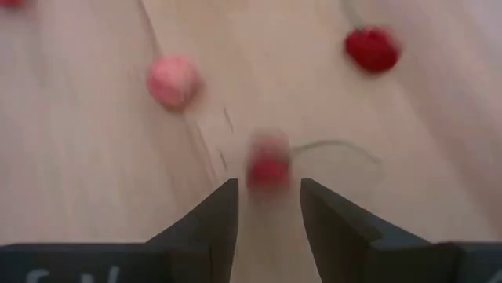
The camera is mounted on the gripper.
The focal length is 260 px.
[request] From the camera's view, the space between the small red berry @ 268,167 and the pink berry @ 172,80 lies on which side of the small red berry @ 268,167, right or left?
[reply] left
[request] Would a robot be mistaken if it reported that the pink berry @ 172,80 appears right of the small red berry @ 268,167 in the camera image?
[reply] yes
